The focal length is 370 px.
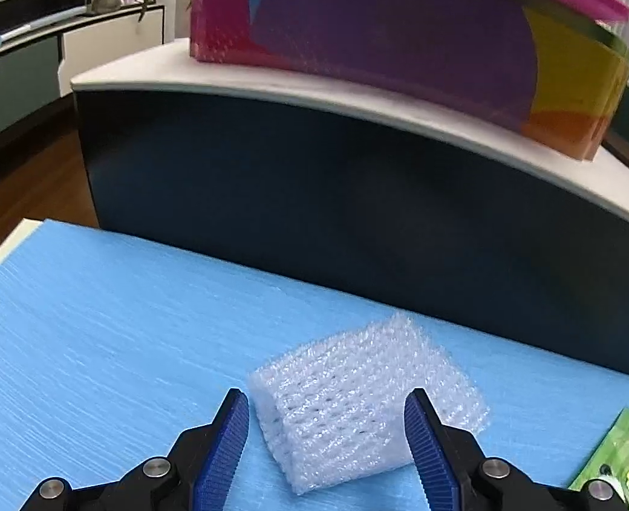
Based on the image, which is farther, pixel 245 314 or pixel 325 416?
pixel 245 314

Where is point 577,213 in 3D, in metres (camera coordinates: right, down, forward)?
(0.117, -0.023, 0.136)

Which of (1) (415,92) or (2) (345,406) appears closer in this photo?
(2) (345,406)

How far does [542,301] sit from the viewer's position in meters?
0.17

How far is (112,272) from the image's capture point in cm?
18.7

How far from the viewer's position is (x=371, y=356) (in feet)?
0.48

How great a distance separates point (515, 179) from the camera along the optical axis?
13.8 cm

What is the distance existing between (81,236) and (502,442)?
0.866ft

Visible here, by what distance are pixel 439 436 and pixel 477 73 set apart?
0.15 meters

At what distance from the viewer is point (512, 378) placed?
0.17 meters

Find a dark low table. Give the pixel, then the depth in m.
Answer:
(389,187), 0.158 m

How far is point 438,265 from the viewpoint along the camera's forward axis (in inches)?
6.84

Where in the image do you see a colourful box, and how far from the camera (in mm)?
[407, 30], 144 mm

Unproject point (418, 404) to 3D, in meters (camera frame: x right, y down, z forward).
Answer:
(0.032, 0.045, 0.104)

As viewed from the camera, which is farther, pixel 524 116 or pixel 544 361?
pixel 544 361

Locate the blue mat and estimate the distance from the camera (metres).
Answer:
(86,369), 0.142 metres

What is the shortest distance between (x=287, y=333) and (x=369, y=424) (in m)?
0.06

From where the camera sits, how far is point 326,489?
120 mm

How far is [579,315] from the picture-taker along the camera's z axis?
163mm

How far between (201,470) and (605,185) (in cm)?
20.2
